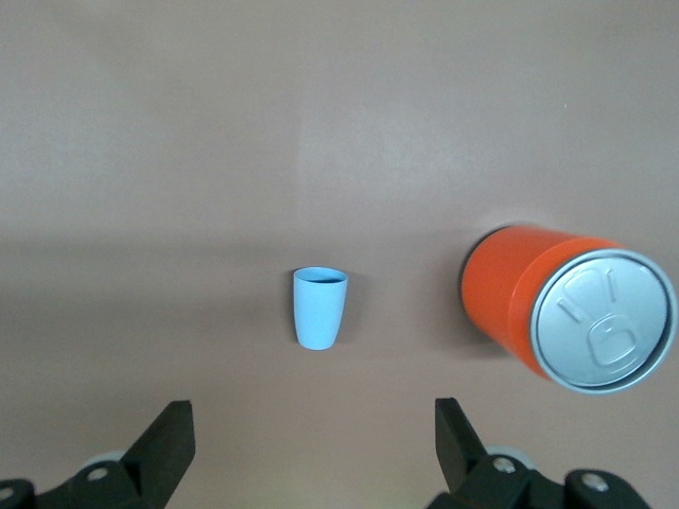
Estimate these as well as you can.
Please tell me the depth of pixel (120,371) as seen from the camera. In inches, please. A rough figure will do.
Around 25 inches.
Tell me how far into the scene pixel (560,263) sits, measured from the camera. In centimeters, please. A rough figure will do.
Depth: 44 centimeters.
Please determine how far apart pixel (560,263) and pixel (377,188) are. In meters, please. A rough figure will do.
Just about 0.27 meters.
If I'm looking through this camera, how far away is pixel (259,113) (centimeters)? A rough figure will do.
About 58 centimeters from the camera.
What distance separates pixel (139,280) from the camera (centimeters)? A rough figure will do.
Roughly 61 centimeters from the viewpoint.
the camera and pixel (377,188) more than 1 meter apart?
no
